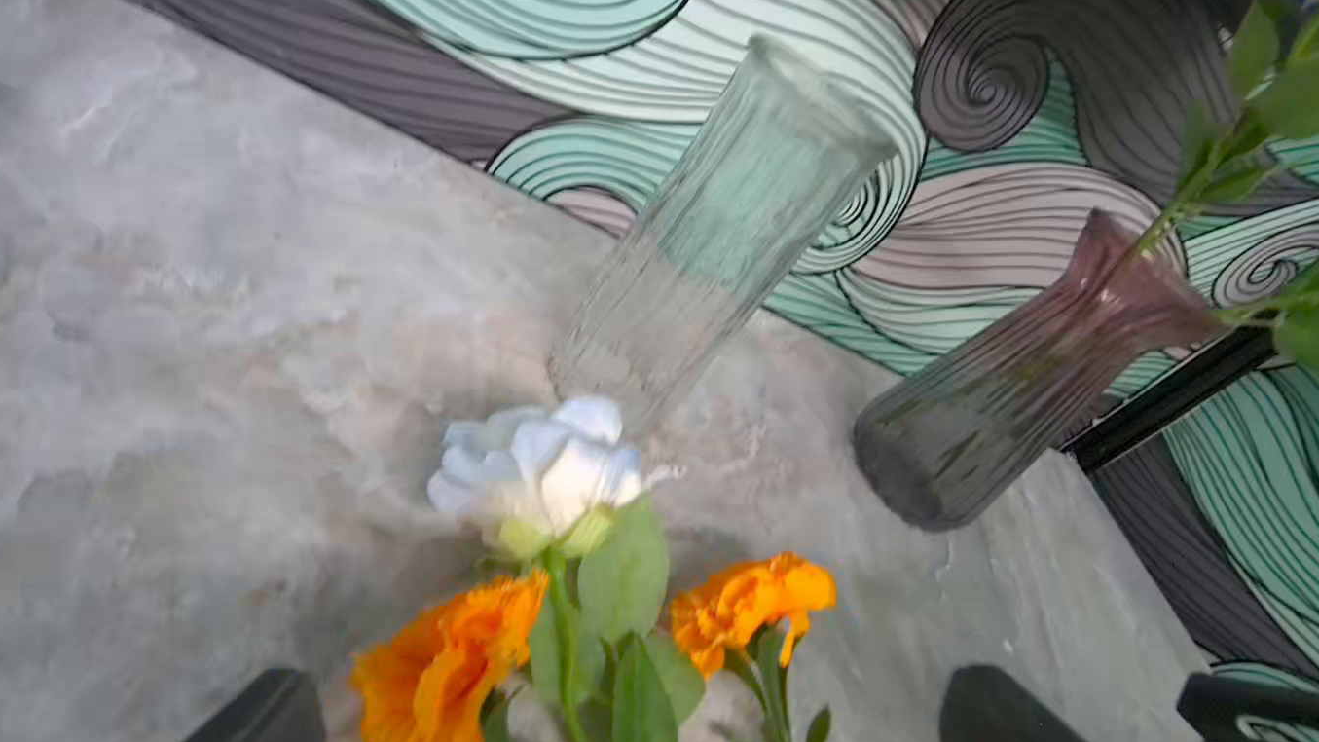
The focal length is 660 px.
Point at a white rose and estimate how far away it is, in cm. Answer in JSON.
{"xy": [534, 469], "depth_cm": 25.7}
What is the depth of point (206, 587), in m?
0.22
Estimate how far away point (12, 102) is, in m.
0.31
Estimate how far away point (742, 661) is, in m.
0.30
